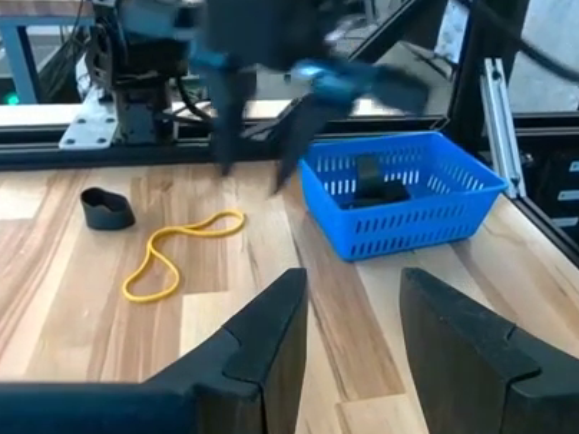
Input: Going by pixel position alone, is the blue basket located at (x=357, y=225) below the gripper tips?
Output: No
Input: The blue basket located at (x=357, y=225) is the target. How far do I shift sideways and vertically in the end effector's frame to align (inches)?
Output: Right by 0.8 inches and down by 2.9 inches
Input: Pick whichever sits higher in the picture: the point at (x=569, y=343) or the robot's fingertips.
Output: The robot's fingertips
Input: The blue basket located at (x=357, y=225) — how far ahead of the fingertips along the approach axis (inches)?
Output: Roughly 8.9 inches
